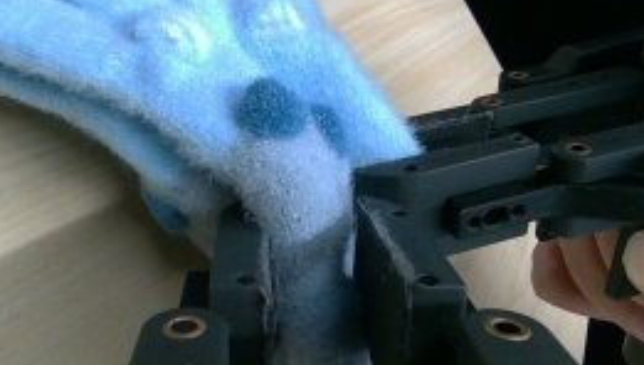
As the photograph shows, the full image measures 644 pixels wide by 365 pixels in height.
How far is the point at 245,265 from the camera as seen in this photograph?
0.07 m

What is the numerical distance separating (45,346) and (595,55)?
16.4 centimetres

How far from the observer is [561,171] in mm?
118

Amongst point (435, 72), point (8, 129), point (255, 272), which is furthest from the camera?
point (435, 72)

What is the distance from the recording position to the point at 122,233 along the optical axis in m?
0.12

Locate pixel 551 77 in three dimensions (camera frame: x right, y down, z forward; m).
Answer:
(0.065, -0.030, 0.163)

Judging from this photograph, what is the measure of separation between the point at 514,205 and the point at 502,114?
0.116 feet

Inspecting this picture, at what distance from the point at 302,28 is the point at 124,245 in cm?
6.1

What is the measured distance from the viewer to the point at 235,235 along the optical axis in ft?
0.27

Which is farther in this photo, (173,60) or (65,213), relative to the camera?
(65,213)

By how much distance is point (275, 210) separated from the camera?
83 millimetres

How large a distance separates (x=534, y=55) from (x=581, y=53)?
1.147ft

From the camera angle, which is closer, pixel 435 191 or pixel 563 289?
pixel 435 191

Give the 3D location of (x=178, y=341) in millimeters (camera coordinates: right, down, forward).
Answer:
(-16, 18, 59)

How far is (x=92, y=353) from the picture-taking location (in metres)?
0.10

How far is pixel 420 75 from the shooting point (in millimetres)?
293

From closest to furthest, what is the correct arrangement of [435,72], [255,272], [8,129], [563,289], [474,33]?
[255,272] < [8,129] < [563,289] < [435,72] < [474,33]

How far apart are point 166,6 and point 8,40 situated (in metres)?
0.03

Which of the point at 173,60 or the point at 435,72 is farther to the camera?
the point at 435,72

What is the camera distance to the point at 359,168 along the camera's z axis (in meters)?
0.10

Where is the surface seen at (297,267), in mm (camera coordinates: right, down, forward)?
(-4, 13, 84)

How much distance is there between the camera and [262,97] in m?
0.09
